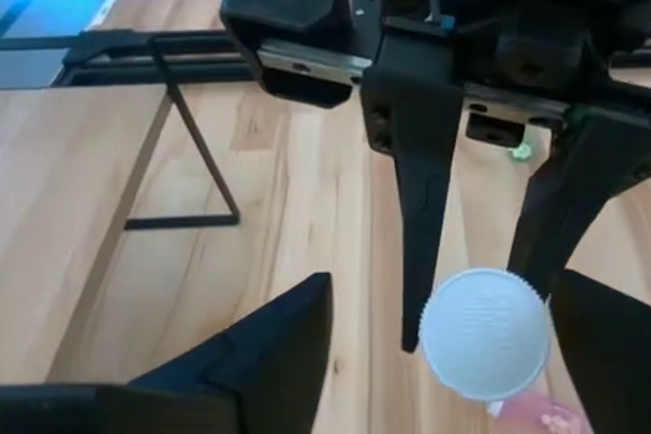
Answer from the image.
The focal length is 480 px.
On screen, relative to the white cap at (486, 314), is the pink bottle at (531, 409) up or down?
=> down
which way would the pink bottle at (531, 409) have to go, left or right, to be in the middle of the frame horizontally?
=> left
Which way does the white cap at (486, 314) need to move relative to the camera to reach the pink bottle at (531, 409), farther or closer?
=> farther
